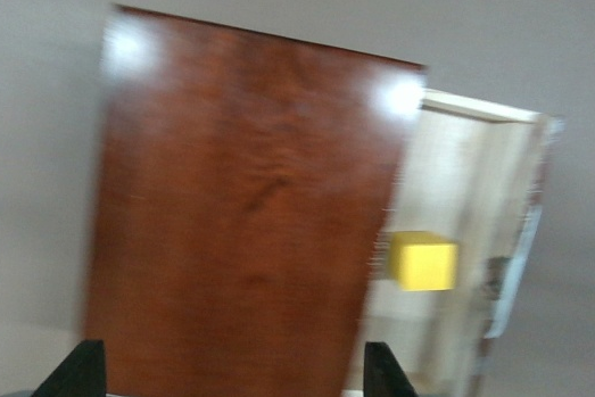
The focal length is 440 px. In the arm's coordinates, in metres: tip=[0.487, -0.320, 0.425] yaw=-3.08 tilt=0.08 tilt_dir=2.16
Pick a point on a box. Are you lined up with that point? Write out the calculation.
Box: pixel (237, 216)
Spot straight below the gripper: (239, 231)
Offset right in the image ≈ -0.002 m
Offset up in the image ≈ 0.013 m
Image right, in the arm's axes = (cos(yaw), sin(yaw)) = (cos(-3.08), sin(-3.08)) = (-0.998, -0.062)
Image up, in the arm's axes = (-sin(yaw), cos(yaw)) = (0.062, -0.998)
Move = offset right × image right + offset up × image up = -0.002 × (-0.998, -0.062) + 0.013 × (0.062, -0.998) = (0.003, -0.013) m
Goal = tip + move = (0.487, -0.320) + (0.003, -0.013) = (0.490, -0.333) m
Distance to move = √(0.003² + (-0.013)²) = 0.013 m
Lined up (within 0.02 m)? 0.013 < 0.02, so yes
